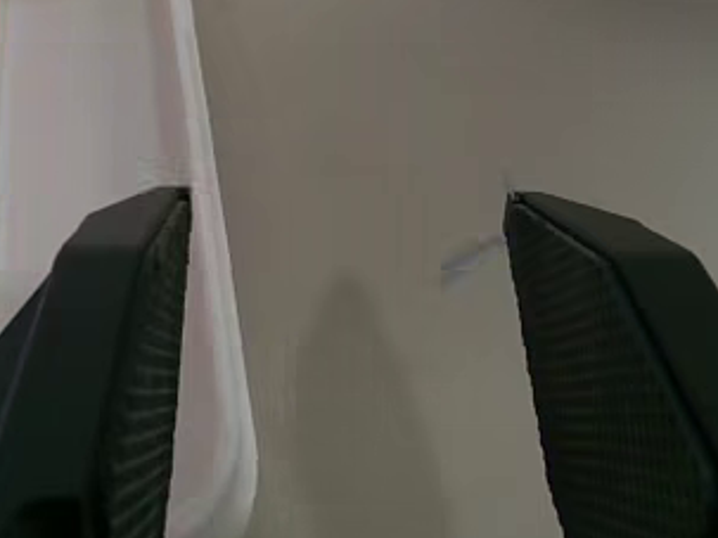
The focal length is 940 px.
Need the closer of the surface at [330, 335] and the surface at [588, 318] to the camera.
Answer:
the surface at [588, 318]
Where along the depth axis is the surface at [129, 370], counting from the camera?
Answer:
0.068 m
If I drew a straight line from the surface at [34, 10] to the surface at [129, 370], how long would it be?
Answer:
0.163 m
